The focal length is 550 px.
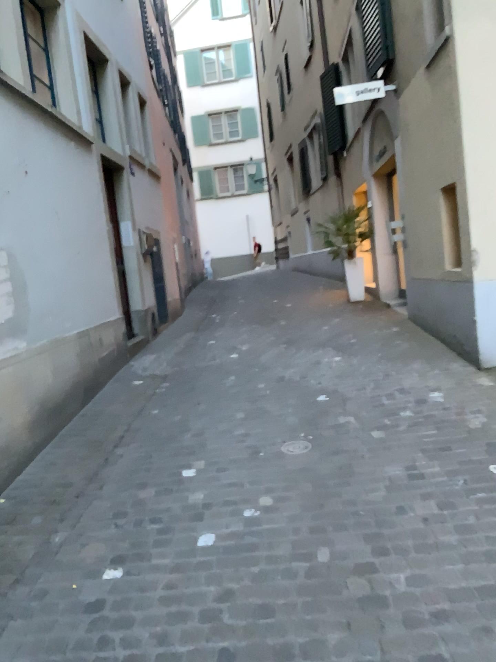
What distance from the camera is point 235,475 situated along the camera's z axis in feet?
10.3

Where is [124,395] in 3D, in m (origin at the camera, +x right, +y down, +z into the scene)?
(-1.09, 0.64, 4.88)

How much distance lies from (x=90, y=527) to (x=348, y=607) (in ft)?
4.46

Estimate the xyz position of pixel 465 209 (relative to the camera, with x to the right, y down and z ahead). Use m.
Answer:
(1.72, -0.90, 4.35)

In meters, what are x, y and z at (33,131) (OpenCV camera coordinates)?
(-1.61, -1.44, 4.16)

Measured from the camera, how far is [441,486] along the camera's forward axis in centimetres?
276

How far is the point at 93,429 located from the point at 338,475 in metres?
1.98

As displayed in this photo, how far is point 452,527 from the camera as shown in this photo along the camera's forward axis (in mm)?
2398

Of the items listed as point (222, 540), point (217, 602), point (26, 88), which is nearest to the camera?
point (217, 602)

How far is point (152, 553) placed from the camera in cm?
244

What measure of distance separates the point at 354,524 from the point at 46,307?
277 cm

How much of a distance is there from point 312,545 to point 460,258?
304cm

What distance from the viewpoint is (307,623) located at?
1.93 m

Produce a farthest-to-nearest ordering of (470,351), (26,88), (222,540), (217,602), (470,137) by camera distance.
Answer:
(470,351)
(470,137)
(26,88)
(222,540)
(217,602)

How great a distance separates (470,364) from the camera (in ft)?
15.3

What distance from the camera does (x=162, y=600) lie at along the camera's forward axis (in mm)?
2135

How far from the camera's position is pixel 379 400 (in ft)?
13.5

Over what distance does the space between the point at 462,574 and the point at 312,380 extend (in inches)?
109

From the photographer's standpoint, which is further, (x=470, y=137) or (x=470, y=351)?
(x=470, y=351)

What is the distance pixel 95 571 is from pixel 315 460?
138 centimetres

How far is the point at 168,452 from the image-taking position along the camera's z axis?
358cm

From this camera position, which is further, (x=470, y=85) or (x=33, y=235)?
(x=470, y=85)

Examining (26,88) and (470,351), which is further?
(470,351)
